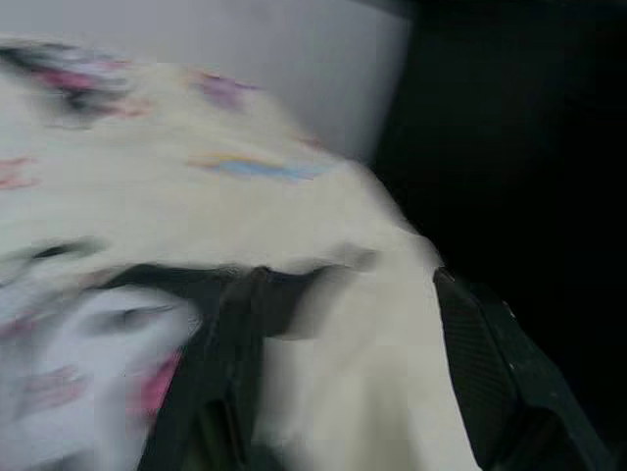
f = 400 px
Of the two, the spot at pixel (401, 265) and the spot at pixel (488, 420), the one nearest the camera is the spot at pixel (488, 420).
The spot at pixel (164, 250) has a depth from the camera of 22.0 centimetres.
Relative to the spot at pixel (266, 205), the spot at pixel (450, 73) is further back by 48.6 centimetres.
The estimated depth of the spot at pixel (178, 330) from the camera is 17.2 centimetres.
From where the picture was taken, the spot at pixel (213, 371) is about 7.0 centimetres away.
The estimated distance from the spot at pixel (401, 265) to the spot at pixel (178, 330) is 12.6 centimetres.
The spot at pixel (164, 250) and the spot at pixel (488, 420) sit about 18.7 centimetres from each other.
